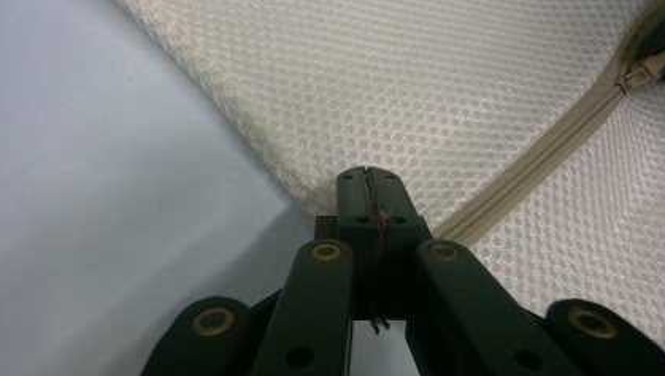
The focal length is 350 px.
Where in the image do you see the slider, and how far from the camera (in inches)? If something is missing from the image, reply "null".
=> (641,72), 6.1 in
From the camera's point of view, is point (319,234) or the zipper near (545,146) farther away? If something is missing from the image, reply "null".
=> the zipper near (545,146)
How far from the camera would you say point (143,292) is, in inches?
=> 3.8 in
Judging by depth only, is point (316,283) nearer to the viewer than point (453,124)? Write 1 for yes and 0 for no.
=> 1
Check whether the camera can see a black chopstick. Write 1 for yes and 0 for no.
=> 0
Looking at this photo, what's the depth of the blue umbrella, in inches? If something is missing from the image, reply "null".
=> null
